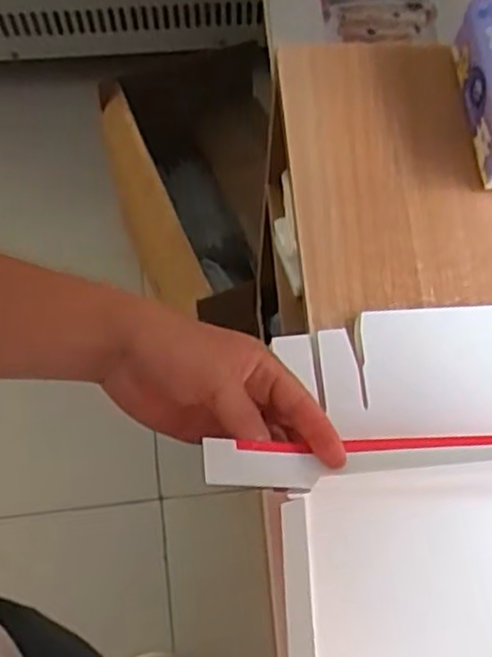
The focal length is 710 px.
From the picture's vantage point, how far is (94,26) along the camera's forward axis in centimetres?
140.2

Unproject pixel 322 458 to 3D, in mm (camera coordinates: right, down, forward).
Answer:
(43, 73, 393)

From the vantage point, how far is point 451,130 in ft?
1.85

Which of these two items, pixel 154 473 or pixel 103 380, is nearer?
pixel 103 380

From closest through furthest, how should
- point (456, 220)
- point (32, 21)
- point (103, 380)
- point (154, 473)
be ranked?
point (103, 380), point (456, 220), point (154, 473), point (32, 21)

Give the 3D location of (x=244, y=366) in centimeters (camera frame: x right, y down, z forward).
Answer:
(-0.1, 2.1, 39.2)

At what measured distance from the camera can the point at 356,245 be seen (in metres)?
0.52

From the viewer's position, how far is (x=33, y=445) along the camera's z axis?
123.6 centimetres

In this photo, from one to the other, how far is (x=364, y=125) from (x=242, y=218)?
29.03 inches

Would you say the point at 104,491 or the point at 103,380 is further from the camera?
the point at 104,491

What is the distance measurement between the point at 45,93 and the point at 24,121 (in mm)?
78

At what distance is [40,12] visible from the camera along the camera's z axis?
4.476 feet

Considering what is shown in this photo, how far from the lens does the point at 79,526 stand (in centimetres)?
123.0

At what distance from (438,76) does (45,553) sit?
1.00 meters

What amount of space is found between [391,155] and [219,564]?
33.65 inches

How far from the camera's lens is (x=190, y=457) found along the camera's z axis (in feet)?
4.03

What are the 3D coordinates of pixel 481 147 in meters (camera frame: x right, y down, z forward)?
(0.179, -0.137, 0.543)

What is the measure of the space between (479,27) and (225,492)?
0.88 m

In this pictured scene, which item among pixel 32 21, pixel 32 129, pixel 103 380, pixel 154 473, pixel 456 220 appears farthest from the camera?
pixel 32 129

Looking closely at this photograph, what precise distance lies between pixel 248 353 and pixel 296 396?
0.04 meters

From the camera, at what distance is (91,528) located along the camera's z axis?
4.038 feet

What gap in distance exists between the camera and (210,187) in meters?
1.28

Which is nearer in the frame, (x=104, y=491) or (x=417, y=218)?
(x=417, y=218)
